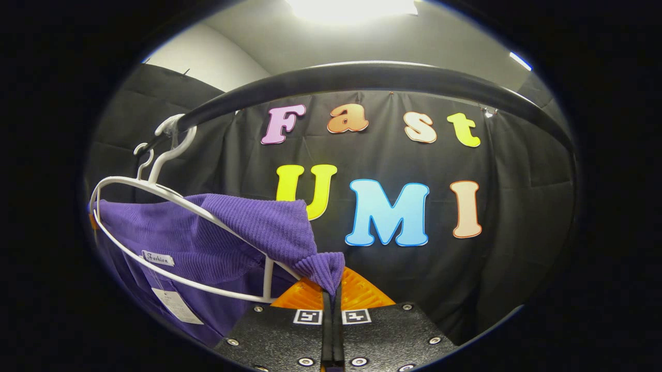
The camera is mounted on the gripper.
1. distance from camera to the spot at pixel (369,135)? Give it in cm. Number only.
91.5
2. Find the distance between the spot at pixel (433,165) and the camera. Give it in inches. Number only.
30.0
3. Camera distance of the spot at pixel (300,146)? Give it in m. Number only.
0.993
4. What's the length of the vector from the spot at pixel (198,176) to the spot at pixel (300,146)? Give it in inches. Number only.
29.4
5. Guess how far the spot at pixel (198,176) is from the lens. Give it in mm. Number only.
841
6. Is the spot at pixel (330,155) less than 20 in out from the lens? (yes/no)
no
